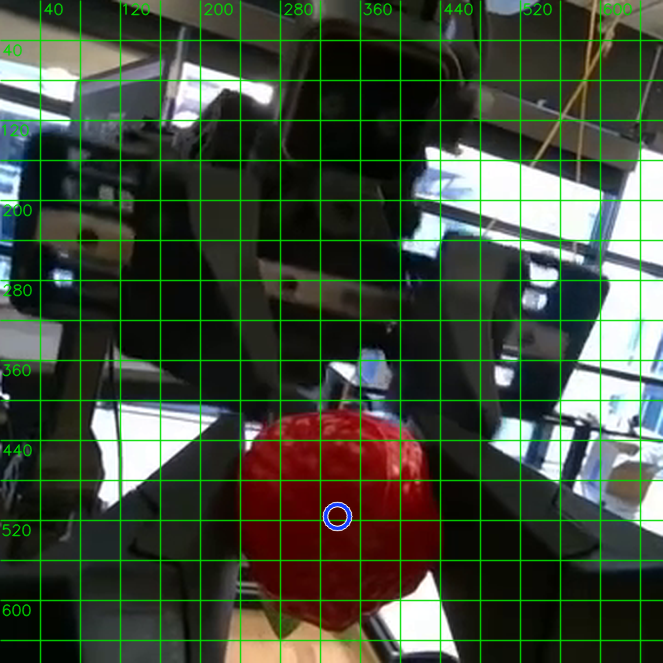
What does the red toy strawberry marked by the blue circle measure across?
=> roughly 0.028 m
